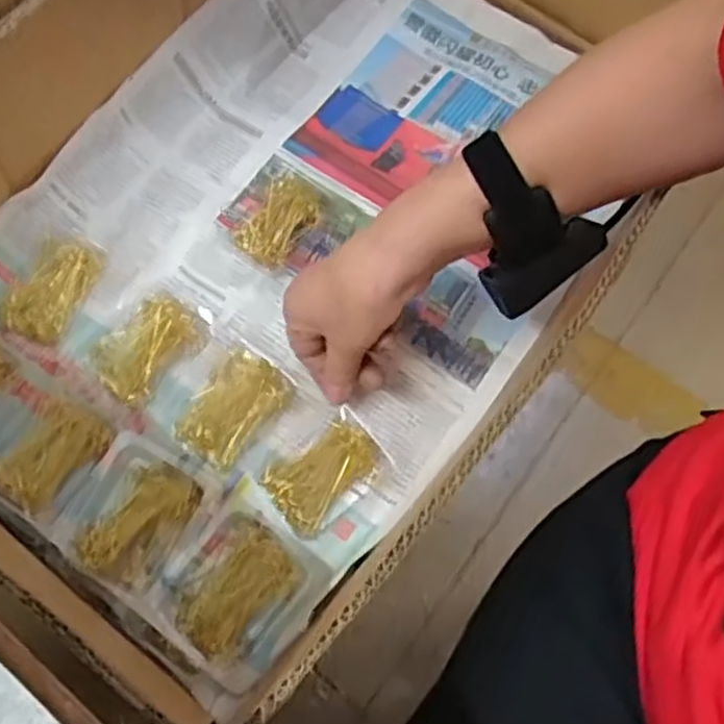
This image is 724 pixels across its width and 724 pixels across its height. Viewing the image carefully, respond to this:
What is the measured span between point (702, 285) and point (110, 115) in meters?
0.883

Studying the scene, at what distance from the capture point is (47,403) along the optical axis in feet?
1.676

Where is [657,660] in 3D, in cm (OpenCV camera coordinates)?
(13.9, 14.1, 40.2)

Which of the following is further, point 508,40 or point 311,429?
point 508,40

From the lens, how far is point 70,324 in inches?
21.17

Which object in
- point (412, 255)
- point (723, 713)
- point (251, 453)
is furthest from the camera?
point (251, 453)

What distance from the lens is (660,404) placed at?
1.158 metres

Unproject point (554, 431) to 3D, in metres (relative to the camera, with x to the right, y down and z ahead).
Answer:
(0.264, 0.094, 1.138)

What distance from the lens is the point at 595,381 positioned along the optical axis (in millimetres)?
1159

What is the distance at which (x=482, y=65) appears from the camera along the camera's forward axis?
65.0 centimetres

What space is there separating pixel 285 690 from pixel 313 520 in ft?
0.600

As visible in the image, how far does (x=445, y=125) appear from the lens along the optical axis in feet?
2.061

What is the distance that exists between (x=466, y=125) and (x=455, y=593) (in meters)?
0.635

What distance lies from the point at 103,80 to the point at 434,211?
290mm

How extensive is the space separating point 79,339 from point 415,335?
0.233 metres

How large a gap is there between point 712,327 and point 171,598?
967 millimetres

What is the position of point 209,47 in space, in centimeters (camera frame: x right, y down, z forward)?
(-11.9, -24.7, 60.2)

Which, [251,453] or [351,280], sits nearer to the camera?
[351,280]

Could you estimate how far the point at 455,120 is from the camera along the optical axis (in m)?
0.631

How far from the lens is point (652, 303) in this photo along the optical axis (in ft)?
3.889

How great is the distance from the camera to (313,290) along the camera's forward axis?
0.448 m

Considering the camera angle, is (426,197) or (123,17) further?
(123,17)

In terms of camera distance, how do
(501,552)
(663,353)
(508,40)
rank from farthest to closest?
(663,353) > (501,552) > (508,40)
